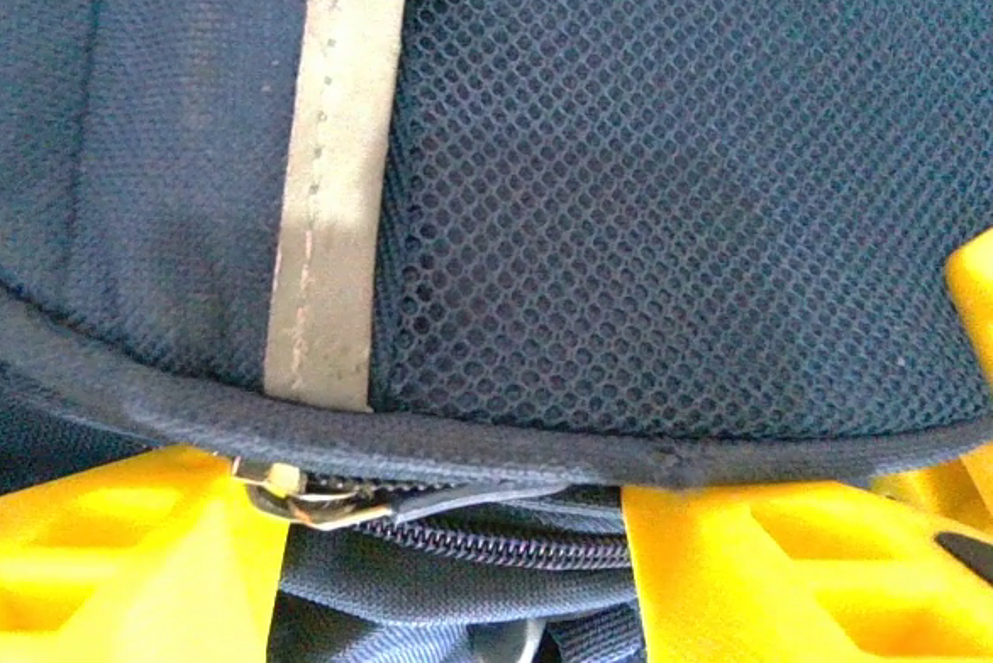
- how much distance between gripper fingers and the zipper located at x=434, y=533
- 13 millimeters.
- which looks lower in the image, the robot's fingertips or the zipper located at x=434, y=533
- The zipper located at x=434, y=533.
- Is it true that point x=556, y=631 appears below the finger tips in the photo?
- Yes.
